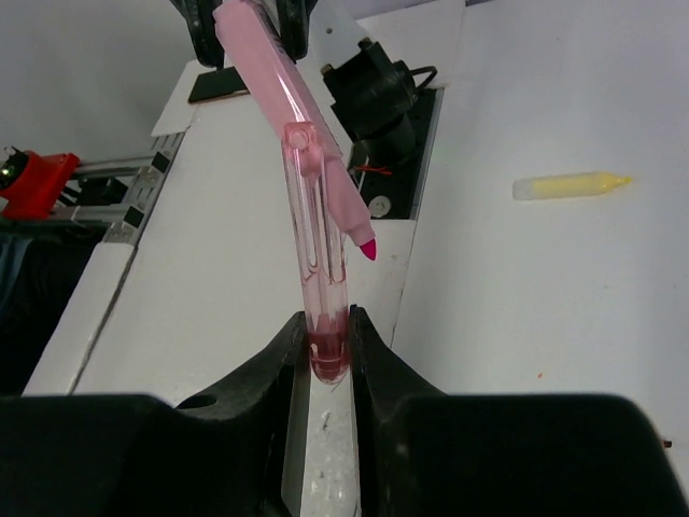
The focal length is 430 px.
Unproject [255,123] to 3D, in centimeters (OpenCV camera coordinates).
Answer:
(-14.9, -22.7, 69.8)

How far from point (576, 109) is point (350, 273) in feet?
1.002

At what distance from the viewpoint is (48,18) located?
0.928 meters

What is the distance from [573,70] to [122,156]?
762 mm

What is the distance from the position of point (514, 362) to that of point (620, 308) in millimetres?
100

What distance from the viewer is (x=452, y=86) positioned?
55.1cm

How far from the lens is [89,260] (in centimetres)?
72.8

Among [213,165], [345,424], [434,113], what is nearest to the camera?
[345,424]

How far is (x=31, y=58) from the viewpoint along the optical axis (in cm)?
105.5

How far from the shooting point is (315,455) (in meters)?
0.423

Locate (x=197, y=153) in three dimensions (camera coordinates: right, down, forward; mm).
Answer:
(-258, -187, 735)

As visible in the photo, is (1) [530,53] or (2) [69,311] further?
(2) [69,311]

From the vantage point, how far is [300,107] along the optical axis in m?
0.123

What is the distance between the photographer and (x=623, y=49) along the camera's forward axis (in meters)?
0.464

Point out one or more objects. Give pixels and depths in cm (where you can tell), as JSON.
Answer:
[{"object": "pink pen", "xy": [275, 86], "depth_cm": 11.6}, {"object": "clear cap", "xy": [314, 269]}]

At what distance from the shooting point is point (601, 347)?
0.353 meters

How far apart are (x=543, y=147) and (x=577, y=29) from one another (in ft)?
0.571

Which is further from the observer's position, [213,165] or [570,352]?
[213,165]
